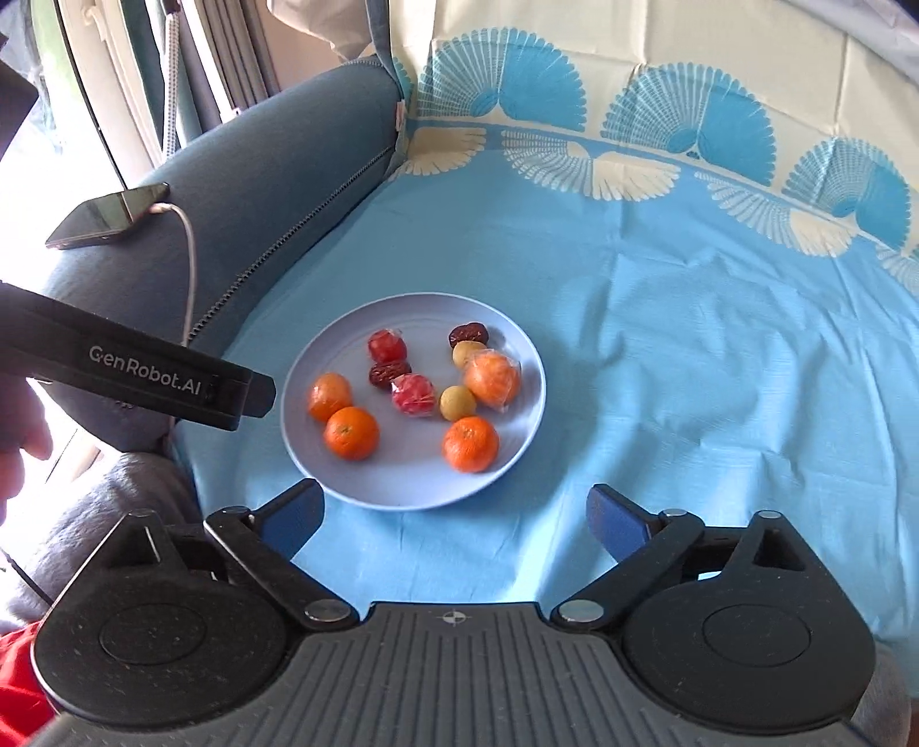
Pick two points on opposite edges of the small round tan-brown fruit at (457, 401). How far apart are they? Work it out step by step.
True size ≈ 2.5 cm
Endpoints: (440, 408), (473, 396)
Size in pixels = √((473 - 440)² + (408 - 396)²) = 35 px
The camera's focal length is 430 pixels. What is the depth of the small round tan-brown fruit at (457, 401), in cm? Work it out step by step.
Distance from the camera = focal length · true size / size in pixels = 430 · 2.5 / 35 = 30.7 cm
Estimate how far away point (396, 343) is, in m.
0.338
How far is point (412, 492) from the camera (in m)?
0.277
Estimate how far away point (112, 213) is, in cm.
28.3
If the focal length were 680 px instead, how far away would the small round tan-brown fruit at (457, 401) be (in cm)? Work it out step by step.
Distance from the camera = focal length · true size / size in pixels = 680 · 2.5 / 35 = 48.6 cm
